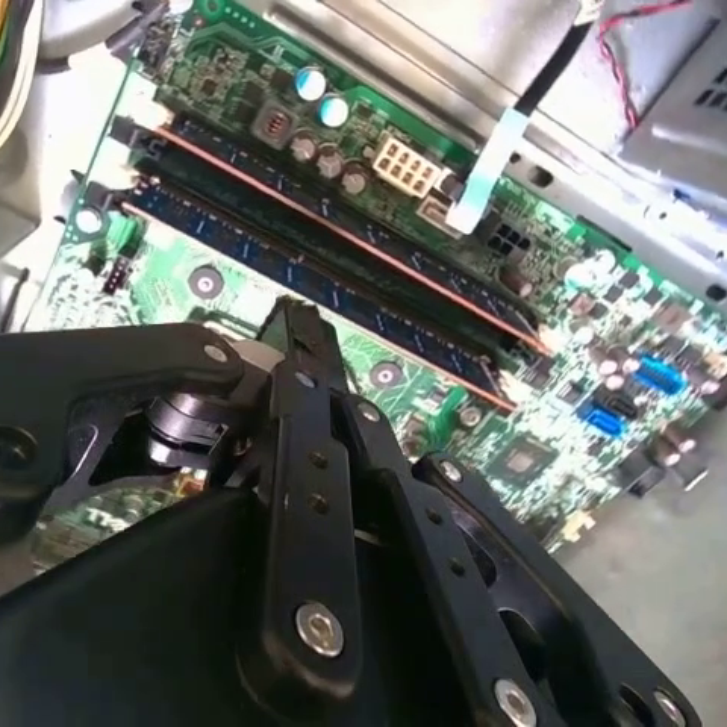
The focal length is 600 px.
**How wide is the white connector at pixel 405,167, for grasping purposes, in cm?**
The white connector at pixel 405,167: about 1.1 centimeters.

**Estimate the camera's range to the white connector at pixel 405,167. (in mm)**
Approximately 178 millimeters.

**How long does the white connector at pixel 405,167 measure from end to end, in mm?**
20 millimeters end to end.

